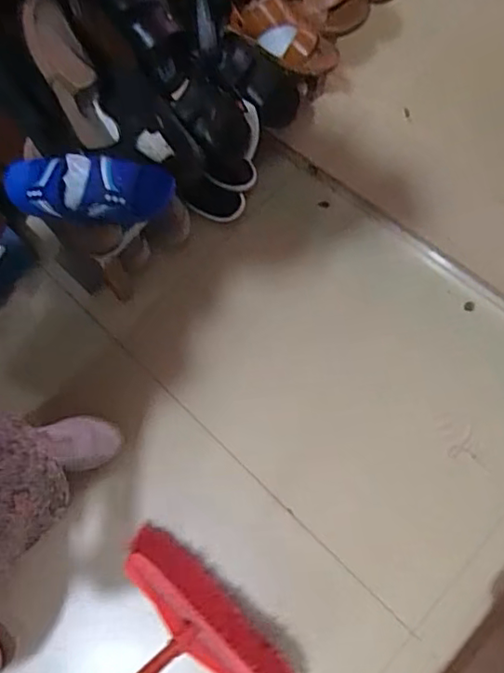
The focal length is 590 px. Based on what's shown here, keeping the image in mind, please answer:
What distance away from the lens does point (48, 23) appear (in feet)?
2.759

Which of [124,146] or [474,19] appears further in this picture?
[474,19]

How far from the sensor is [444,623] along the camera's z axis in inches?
45.18

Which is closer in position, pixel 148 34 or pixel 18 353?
pixel 148 34

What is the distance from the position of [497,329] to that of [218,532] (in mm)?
735

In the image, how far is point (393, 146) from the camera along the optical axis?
151.7cm

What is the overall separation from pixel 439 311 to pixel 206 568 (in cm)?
72.1

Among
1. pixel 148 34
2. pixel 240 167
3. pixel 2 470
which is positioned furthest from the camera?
pixel 240 167

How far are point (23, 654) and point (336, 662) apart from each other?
1.910 feet

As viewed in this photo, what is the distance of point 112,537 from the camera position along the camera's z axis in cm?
118.7

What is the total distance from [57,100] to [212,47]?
0.276 m

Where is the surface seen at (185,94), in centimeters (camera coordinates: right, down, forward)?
(-11.9, -42.7, 102.6)

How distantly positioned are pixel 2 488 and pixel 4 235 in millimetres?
697

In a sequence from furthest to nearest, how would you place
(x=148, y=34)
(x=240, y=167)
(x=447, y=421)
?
(x=447, y=421)
(x=240, y=167)
(x=148, y=34)

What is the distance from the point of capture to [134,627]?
115.8 centimetres

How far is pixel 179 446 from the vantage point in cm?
124.3

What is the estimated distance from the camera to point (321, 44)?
109.7 centimetres

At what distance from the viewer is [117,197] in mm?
922

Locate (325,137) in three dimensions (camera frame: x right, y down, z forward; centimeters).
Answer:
(17.3, -47.7, 142.1)

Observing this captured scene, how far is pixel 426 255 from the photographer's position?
1.385 m

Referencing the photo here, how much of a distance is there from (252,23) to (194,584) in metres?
1.006

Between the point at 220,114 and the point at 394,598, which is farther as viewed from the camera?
the point at 394,598

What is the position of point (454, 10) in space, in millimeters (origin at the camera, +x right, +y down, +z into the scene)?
(565, -918, 1691)
